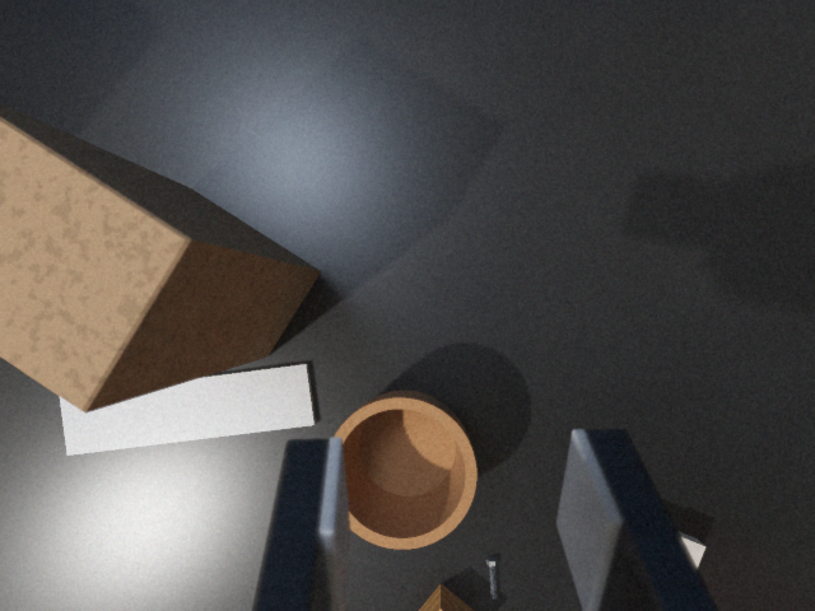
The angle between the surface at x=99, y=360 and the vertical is 90 degrees.
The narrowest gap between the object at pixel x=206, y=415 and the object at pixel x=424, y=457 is 0.7 inches.
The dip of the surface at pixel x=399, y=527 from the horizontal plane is 89 degrees.
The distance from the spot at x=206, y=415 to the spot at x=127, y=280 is 6.0 inches.
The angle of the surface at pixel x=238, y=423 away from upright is 90 degrees.
